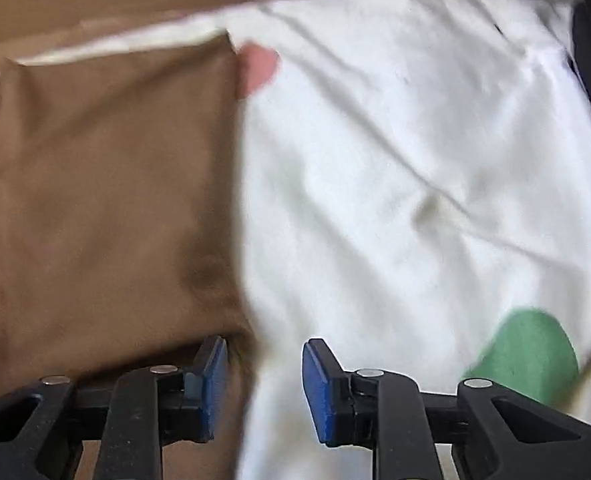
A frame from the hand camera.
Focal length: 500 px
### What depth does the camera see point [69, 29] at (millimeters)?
About 489 millimeters

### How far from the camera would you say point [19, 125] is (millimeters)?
About 322 millimeters

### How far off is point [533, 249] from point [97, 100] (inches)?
About 11.2 inches

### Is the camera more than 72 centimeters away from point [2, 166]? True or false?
False

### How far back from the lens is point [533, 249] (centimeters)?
About 19.4 centimeters

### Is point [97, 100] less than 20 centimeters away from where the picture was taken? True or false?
False

